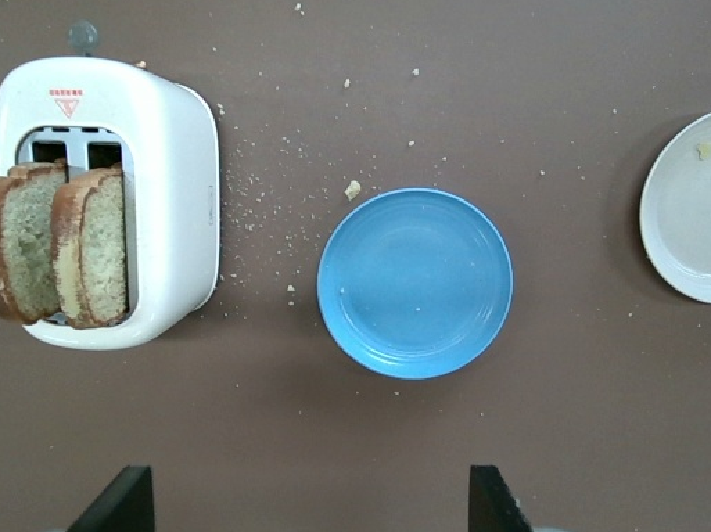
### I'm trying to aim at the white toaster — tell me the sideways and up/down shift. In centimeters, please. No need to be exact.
left: 18 centimeters, up: 16 centimeters

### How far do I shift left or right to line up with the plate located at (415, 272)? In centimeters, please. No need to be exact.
right: 8 centimeters

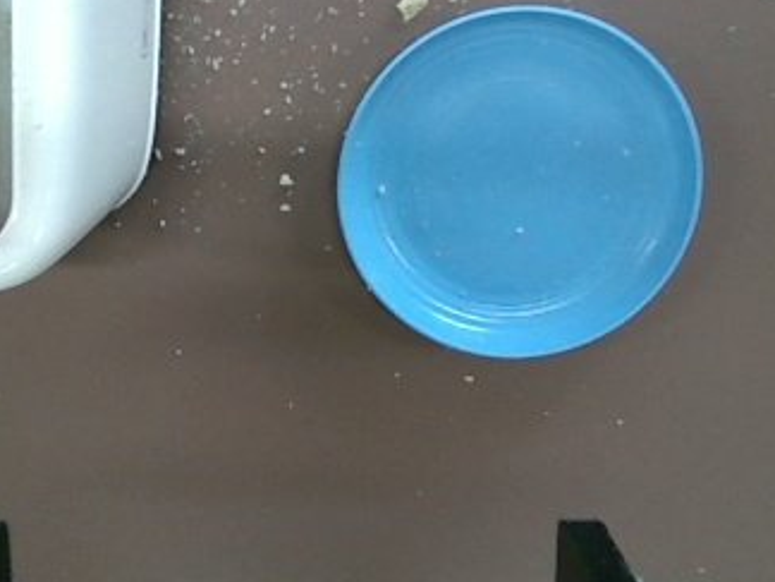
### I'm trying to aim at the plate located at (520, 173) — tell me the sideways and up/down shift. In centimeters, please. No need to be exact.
right: 11 centimeters, up: 4 centimeters

